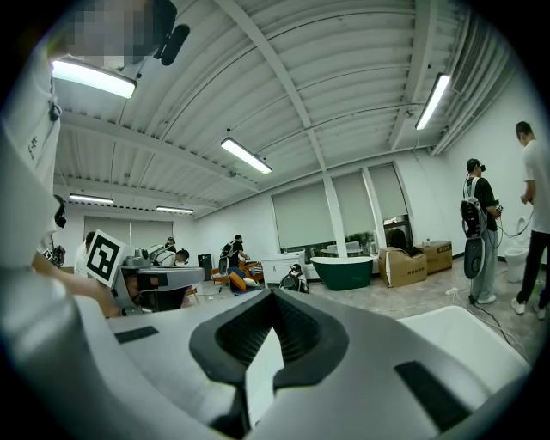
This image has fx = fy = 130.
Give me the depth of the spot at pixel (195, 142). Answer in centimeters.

164.2 cm.

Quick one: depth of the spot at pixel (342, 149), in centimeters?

237.2 cm.

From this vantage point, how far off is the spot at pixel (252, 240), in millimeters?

3919 mm.

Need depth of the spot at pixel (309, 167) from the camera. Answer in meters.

2.934 m.

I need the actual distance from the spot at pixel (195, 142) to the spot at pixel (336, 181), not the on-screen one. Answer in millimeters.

3104 mm.

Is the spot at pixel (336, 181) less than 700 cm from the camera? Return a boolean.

True

